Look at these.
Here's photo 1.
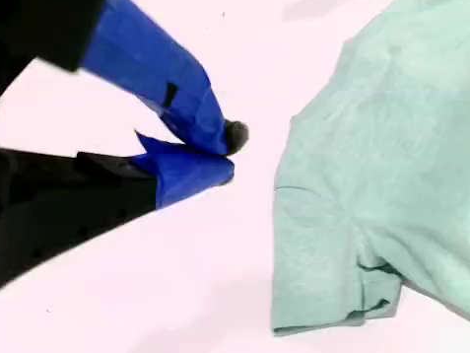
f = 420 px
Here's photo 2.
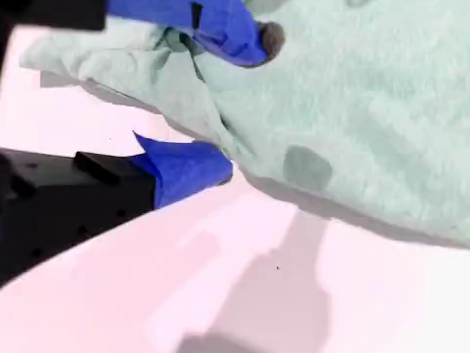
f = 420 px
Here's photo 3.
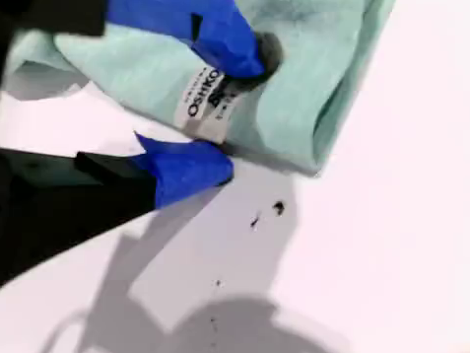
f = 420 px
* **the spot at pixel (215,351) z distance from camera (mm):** 102
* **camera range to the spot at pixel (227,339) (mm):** 101
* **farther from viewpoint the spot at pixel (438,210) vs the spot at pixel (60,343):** spot at pixel (60,343)
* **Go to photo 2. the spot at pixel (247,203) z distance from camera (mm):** 163
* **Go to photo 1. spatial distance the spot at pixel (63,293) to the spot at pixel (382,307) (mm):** 241
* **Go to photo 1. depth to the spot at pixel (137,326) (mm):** 261
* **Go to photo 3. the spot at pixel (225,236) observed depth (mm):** 111
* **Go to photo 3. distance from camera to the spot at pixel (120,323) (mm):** 120
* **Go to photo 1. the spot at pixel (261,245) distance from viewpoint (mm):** 229
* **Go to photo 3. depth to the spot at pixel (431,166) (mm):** 89
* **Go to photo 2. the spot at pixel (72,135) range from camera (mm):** 239
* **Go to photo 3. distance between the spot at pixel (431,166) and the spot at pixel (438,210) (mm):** 10
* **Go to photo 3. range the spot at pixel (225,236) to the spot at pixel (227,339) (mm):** 27
